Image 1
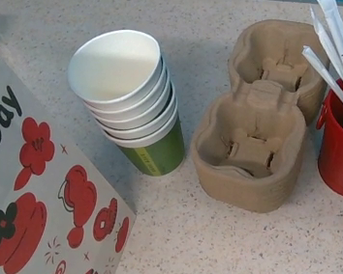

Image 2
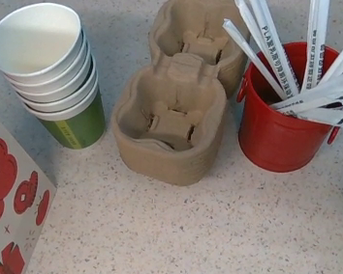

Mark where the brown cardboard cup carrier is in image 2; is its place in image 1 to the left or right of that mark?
right
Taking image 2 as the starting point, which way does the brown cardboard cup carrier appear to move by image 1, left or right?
right
